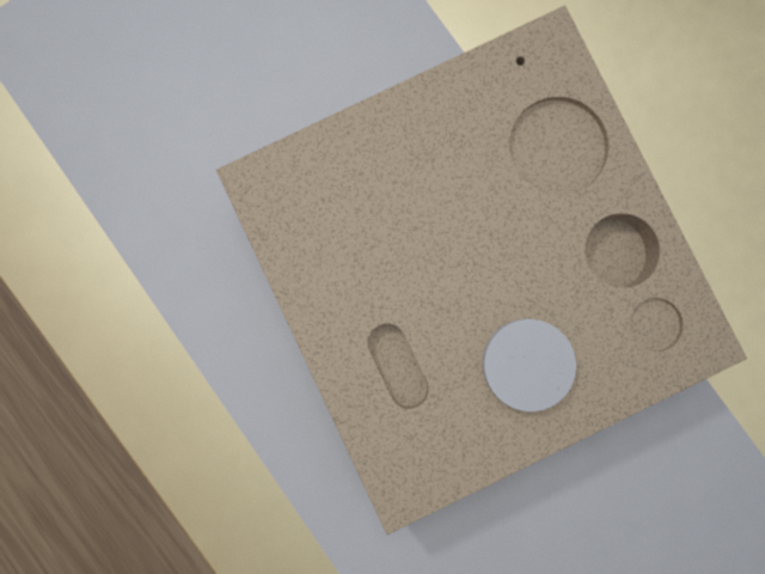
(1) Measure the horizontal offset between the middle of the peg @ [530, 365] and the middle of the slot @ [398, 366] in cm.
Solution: 6.4 cm
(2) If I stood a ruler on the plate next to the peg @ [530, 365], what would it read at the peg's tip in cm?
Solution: 0.7 cm
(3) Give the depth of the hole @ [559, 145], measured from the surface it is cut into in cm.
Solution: 0.5 cm
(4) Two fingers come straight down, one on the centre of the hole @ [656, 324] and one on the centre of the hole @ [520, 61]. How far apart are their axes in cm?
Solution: 15.1 cm
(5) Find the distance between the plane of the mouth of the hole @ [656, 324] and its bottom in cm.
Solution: 0.4 cm
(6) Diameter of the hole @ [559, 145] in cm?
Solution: 5.1 cm
